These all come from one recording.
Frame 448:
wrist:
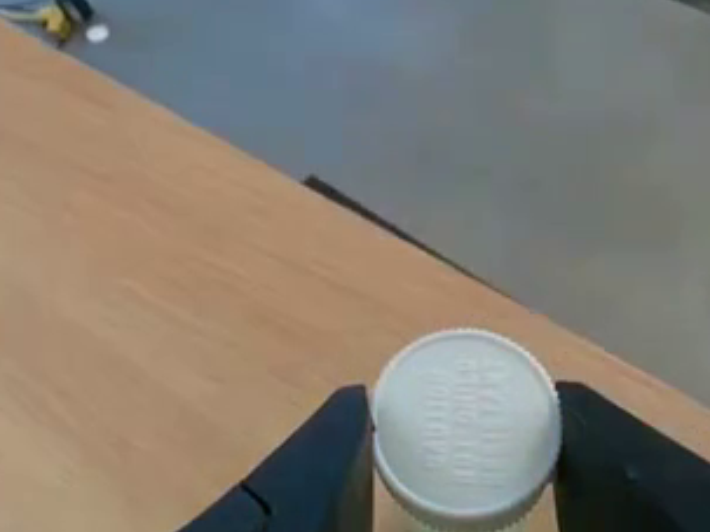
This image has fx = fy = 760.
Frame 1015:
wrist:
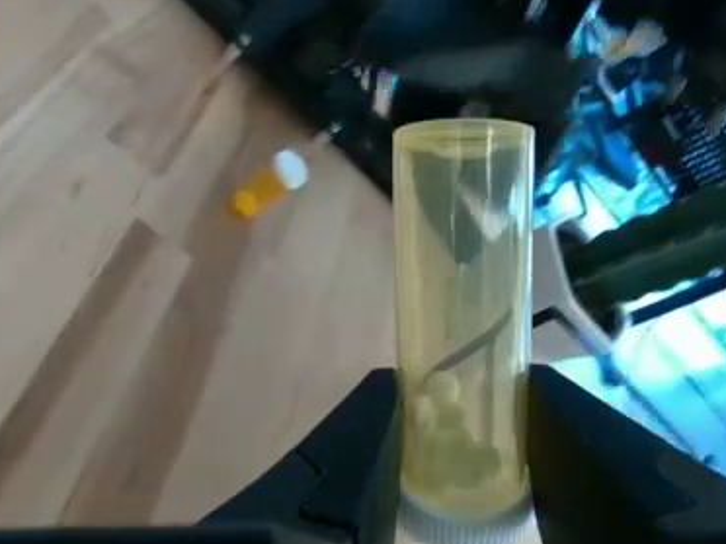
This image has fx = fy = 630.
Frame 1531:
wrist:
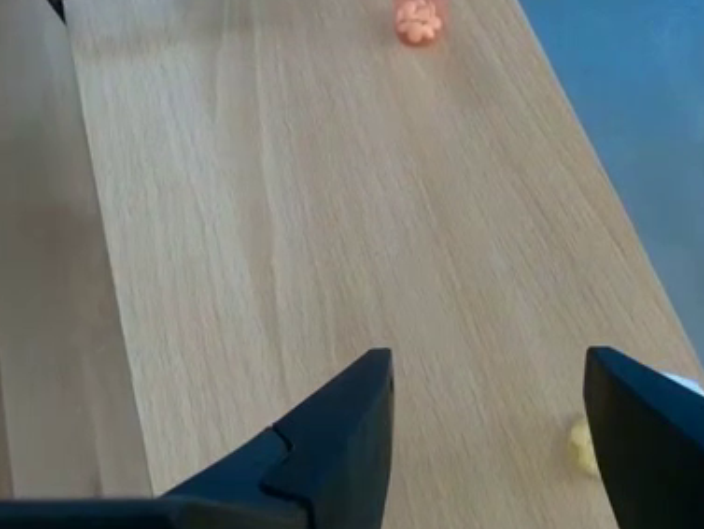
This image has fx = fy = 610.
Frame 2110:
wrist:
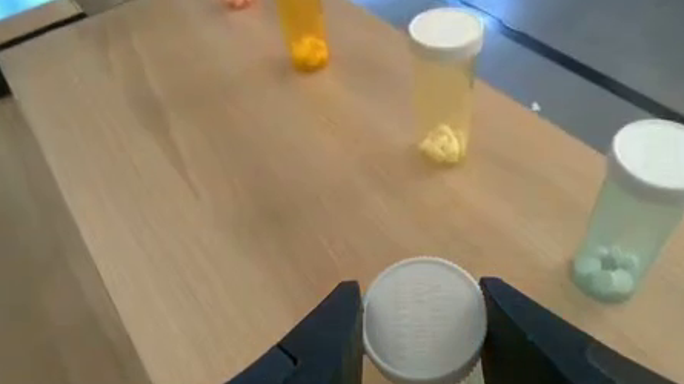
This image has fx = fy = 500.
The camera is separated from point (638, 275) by 15.8 centimeters.
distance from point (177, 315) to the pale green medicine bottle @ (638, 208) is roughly 15.7 centimeters
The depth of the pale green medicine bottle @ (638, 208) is 13.1 centimeters.
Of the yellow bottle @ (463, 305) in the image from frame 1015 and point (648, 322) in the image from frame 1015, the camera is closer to the yellow bottle @ (463, 305) in the image from frame 1015.
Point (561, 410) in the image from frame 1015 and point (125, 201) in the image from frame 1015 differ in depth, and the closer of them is point (561, 410) in the image from frame 1015.
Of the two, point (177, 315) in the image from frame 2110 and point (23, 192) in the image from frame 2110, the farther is point (23, 192) in the image from frame 2110.
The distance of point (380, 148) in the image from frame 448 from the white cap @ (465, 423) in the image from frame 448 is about 140.1 centimeters.
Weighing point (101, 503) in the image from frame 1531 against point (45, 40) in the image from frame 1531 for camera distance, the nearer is point (101, 503) in the image from frame 1531.
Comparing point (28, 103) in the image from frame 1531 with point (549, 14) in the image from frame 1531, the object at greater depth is point (549, 14) in the image from frame 1531.
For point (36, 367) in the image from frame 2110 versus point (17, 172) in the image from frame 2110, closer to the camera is point (36, 367) in the image from frame 2110.
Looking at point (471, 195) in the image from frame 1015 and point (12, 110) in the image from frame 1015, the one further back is point (12, 110) in the image from frame 1015.
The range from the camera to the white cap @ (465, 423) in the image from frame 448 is 9.8 centimeters.
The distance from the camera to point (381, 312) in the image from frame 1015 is 56.2 centimeters.
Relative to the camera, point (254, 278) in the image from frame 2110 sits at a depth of 19.1 centimeters.
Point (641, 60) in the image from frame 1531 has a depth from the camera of 148.9 centimeters.
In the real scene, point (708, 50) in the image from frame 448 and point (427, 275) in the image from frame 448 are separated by 158.0 centimeters, point to point.
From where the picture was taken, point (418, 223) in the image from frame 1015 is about 10.5 centimeters away.
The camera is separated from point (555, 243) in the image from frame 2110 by 18.4 centimeters.
